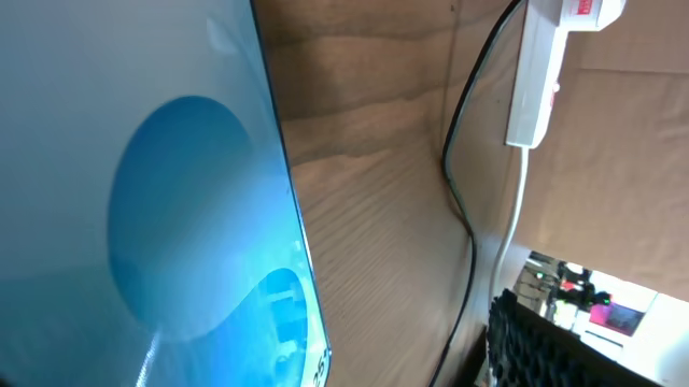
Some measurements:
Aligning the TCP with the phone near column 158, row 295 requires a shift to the left.
